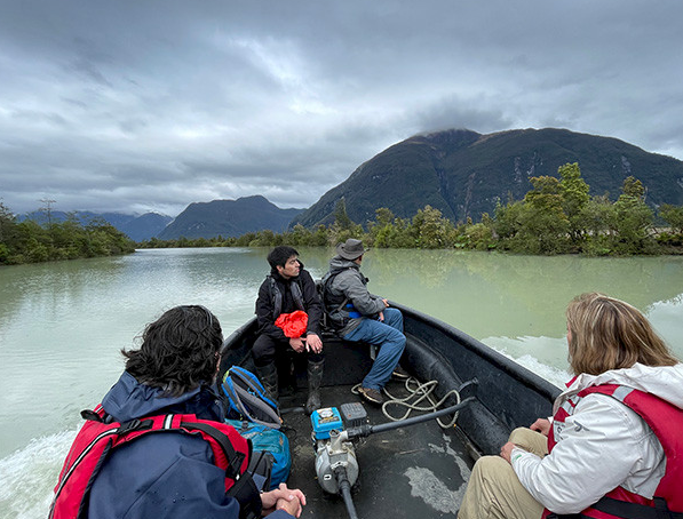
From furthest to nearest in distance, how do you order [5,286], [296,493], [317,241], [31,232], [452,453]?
[317,241] > [31,232] > [5,286] > [452,453] > [296,493]

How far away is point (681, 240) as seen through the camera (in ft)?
67.1

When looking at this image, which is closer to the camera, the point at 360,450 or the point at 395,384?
the point at 360,450

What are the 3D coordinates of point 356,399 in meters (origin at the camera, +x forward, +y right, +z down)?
(2.74, 0.12, 1.08)

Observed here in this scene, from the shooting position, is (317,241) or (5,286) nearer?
(5,286)

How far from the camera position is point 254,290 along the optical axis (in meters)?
13.1

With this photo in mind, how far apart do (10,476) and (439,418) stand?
358 centimetres

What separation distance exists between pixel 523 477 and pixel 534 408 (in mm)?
787

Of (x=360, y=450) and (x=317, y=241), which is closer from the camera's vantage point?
(x=360, y=450)

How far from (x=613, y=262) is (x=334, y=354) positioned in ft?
72.0

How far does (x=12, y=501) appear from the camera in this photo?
2.80 meters

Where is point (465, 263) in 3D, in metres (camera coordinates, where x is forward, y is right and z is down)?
(21.33, 7.63, 0.25)

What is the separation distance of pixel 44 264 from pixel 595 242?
1583 inches

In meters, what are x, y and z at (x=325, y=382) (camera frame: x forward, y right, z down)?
(2.96, -0.12, 1.02)

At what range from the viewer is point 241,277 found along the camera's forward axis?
1810cm

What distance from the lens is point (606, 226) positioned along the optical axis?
72.9 feet

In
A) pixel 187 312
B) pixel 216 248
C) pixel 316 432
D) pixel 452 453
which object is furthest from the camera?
pixel 216 248

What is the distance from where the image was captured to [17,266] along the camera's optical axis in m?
27.1

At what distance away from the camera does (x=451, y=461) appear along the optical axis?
2.03 meters

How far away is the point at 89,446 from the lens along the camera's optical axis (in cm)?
80

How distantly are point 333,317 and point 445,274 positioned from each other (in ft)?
48.1

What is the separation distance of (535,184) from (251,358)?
32.9 m

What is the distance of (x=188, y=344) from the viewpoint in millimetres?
1023
